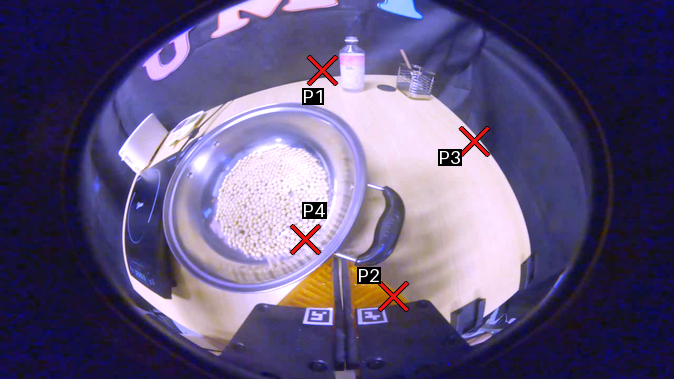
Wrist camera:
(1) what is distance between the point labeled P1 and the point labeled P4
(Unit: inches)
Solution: 22.4 inches
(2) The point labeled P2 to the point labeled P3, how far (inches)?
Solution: 15.8 inches
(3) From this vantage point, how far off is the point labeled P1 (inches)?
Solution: 16.3 inches
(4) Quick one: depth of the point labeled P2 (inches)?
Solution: 3.2 inches
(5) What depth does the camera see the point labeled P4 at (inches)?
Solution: 7.6 inches
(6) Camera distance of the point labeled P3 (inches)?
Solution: 10.9 inches
